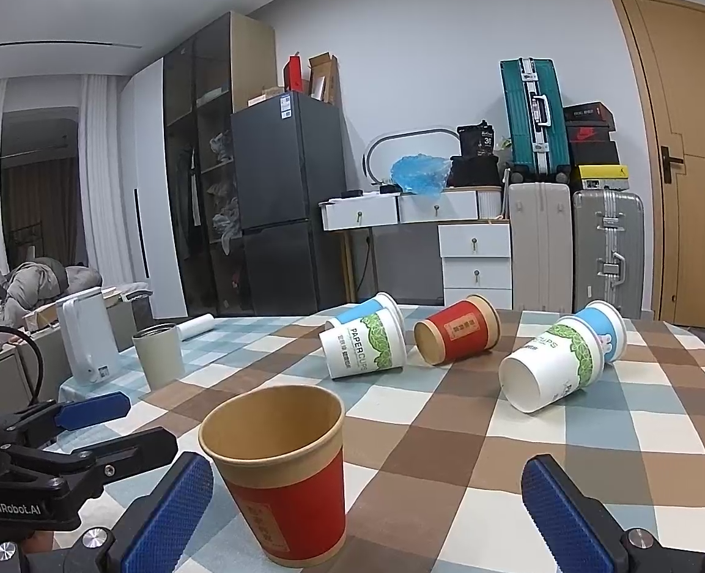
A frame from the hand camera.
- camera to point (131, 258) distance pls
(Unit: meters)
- 3.19 metres
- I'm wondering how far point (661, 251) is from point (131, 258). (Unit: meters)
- 4.25 metres
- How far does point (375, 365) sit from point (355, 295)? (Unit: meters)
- 2.10 metres
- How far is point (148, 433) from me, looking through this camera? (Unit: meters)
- 0.15 metres
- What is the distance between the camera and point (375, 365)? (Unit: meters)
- 0.40 metres
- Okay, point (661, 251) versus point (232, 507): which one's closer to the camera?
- point (232, 507)
